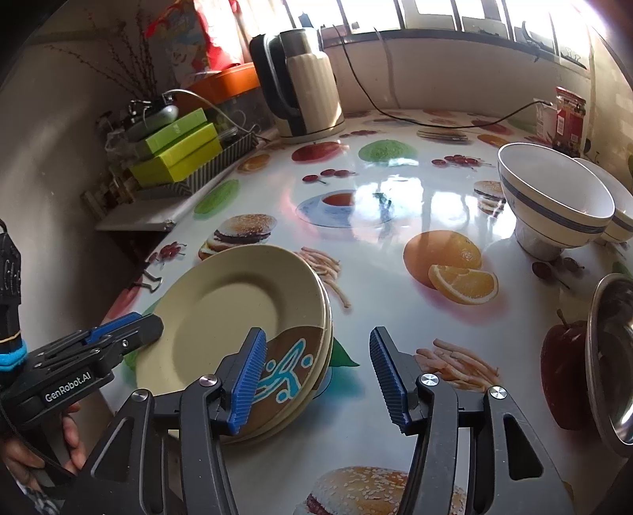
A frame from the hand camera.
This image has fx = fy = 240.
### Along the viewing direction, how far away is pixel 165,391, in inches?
About 5 in from the camera.

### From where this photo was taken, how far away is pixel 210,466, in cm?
Pixel 210,466 sits about 4 cm away.

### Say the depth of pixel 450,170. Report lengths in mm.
It's roughly 249 mm from the lens.

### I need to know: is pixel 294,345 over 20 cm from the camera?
no

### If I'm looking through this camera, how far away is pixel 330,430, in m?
Estimated at 0.11 m.

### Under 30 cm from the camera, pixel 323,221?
yes

